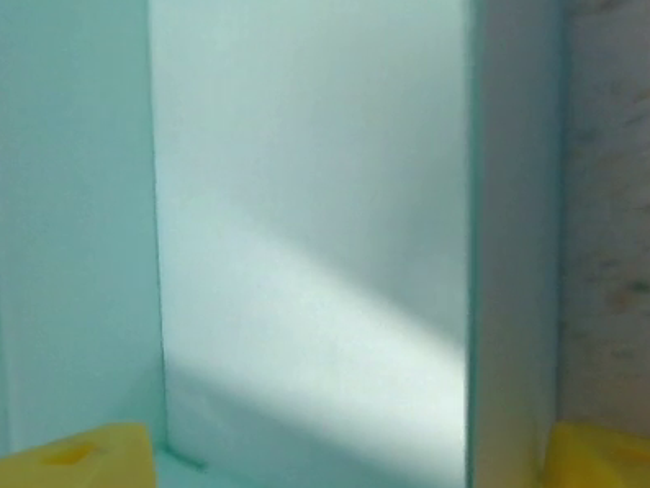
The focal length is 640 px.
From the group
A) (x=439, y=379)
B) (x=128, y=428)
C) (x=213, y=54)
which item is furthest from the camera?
(x=213, y=54)

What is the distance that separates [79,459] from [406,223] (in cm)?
6.6

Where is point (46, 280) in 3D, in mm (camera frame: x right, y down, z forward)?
(-67, 9, 155)

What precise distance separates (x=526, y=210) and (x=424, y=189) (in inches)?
1.08

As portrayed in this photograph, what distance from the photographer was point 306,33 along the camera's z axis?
0.126m

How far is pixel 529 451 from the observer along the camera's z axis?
95mm

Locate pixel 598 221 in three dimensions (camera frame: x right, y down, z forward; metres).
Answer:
(0.041, -0.003, 0.096)

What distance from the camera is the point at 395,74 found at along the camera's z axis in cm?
11.5

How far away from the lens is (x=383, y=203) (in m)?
0.120

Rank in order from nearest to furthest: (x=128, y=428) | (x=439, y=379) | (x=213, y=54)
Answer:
(x=128, y=428), (x=439, y=379), (x=213, y=54)

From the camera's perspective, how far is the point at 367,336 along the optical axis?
4.98 inches

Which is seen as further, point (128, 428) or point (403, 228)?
point (403, 228)

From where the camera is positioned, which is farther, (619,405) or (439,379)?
(439,379)

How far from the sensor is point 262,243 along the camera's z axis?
0.141 metres

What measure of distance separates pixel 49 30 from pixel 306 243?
0.263 ft

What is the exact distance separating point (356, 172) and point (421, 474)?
5.9cm

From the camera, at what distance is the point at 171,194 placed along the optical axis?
159mm

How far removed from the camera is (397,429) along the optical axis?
0.125 meters

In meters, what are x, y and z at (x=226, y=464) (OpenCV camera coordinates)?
(-0.024, 0.054, 0.159)

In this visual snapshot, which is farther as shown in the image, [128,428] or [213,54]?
[213,54]

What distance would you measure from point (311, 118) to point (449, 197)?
0.034m

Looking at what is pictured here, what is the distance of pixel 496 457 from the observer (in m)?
0.086

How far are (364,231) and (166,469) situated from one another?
0.089m
